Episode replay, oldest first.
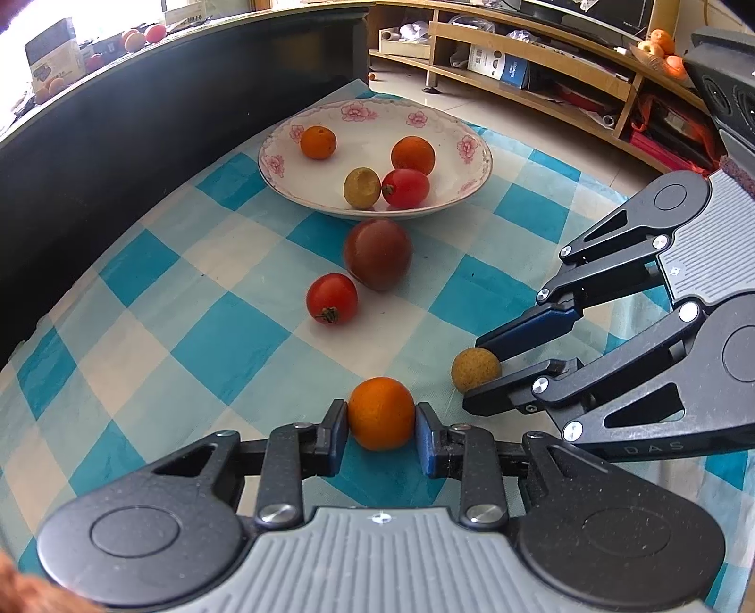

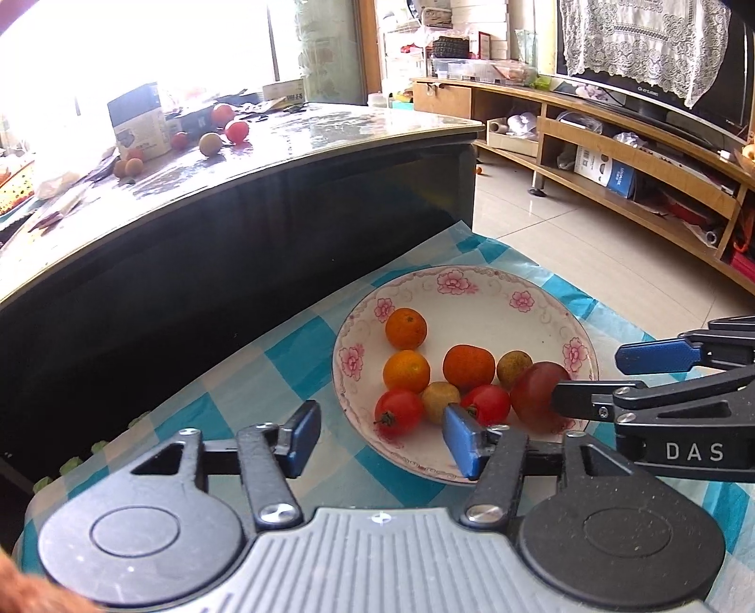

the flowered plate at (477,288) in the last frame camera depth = 0.284 metres
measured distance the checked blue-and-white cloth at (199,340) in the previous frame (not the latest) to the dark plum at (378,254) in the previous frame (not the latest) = 0.117 metres
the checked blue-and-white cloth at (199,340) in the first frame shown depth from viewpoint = 0.190 metres
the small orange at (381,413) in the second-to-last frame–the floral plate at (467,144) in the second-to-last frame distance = 0.240 metres
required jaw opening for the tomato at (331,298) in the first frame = 0.029 metres
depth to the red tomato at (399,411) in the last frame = 0.199 metres
